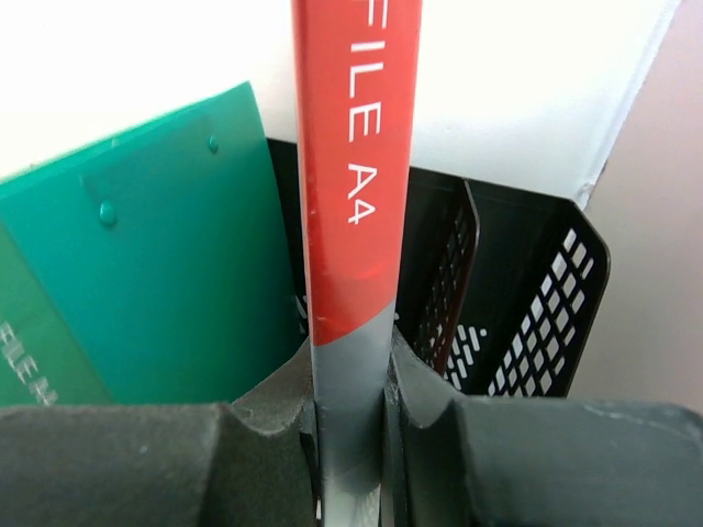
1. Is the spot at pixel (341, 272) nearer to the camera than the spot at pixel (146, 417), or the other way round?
the spot at pixel (146, 417)
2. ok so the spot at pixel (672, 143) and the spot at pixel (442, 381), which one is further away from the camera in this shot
the spot at pixel (672, 143)
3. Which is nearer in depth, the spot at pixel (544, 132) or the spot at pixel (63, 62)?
the spot at pixel (63, 62)
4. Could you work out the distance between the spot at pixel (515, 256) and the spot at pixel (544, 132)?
11 cm
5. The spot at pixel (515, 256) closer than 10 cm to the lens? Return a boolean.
false
